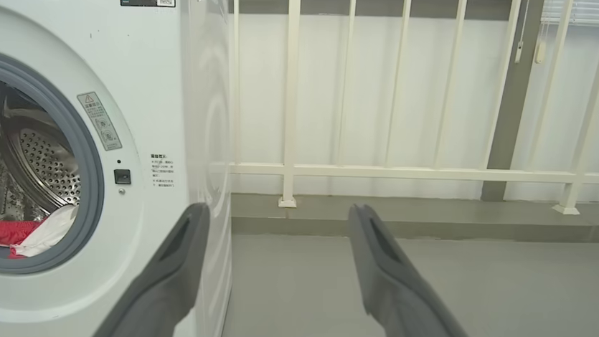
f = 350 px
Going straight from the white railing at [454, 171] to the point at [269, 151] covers 79 cm.
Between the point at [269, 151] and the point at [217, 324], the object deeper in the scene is the point at [269, 151].
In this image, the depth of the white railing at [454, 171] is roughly 155 cm.
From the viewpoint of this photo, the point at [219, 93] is 70 cm away.
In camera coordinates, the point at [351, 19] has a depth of 136 cm.
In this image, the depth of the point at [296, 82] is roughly 138 cm.
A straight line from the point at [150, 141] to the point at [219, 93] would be 27 cm long.
